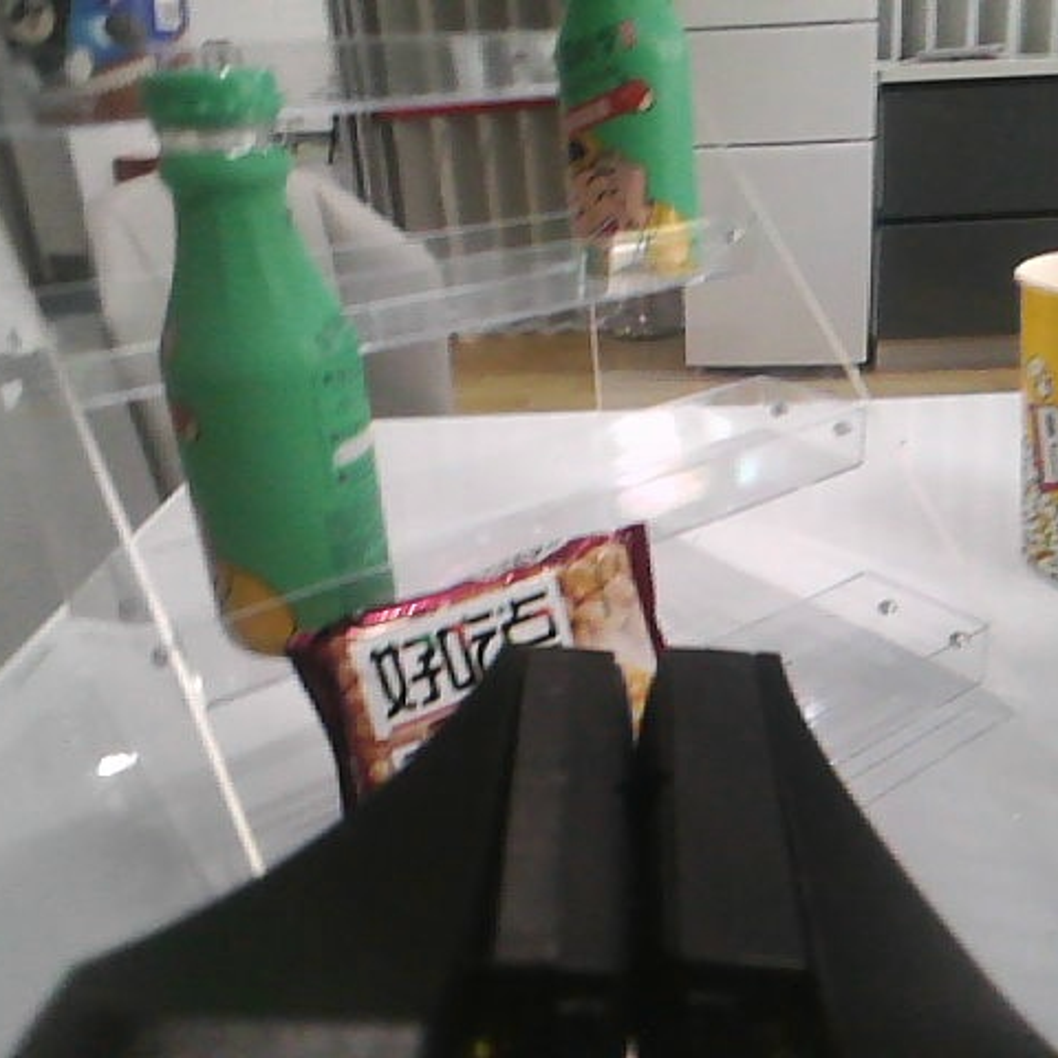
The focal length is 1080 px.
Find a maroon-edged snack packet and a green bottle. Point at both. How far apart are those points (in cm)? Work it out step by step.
Maroon-edged snack packet: at (386, 673), depth ≈ 35.8 cm
Green bottle: at (258, 351), depth ≈ 34.8 cm
Offset in the image plane ≈ 11.2 cm
Depth offset = 35.8 - 34.8 = 1.0 cm
Distance = √(offset in the image plane² + depth offset²) = √(11.2² + 1.0²) = 11.2 cm
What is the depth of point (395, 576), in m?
0.395
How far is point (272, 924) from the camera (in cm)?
6.6
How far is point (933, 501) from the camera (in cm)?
74.7
